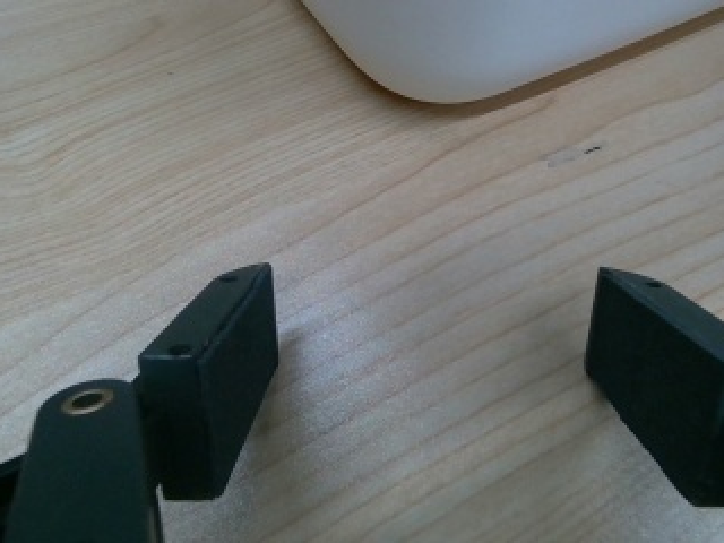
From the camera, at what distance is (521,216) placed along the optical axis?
12.3 centimetres

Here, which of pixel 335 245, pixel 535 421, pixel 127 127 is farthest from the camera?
pixel 127 127

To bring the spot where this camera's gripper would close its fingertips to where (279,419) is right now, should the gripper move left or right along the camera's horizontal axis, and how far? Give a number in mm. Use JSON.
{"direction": "left", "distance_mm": 32}

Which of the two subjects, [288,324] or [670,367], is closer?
[670,367]

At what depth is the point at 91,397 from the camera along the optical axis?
0.217 feet

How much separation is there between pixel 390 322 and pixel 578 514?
5.3 cm

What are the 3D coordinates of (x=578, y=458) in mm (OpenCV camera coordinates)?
(43, 37, 95)

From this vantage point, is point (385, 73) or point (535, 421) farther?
point (385, 73)

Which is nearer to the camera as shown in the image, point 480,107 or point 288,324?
point 288,324

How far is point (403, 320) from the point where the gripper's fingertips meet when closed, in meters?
0.007

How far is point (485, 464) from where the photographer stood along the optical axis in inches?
3.74

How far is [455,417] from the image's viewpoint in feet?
0.328

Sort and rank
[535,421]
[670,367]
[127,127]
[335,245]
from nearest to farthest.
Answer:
[670,367] < [535,421] < [335,245] < [127,127]

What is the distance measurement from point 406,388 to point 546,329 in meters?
0.034

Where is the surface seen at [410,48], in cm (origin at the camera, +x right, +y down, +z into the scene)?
(1.2, -5.4, 11.9)

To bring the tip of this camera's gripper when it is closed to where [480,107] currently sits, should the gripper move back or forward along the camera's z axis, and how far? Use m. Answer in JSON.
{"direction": "forward", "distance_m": 0.029}

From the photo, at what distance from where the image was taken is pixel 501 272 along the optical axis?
116 mm

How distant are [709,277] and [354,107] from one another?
4.05 inches

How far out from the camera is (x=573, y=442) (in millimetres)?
96

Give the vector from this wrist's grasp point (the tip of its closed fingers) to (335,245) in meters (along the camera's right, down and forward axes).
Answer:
(-0.021, -0.014, 0.008)

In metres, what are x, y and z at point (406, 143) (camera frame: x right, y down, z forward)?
(0.012, -0.035, 0.136)

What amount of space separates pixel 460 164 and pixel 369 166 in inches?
0.96

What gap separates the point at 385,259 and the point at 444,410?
38 mm

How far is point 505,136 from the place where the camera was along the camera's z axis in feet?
0.447

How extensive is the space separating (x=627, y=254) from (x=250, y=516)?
10.2cm

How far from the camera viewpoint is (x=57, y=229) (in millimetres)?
125

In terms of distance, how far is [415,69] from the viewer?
12.4 cm
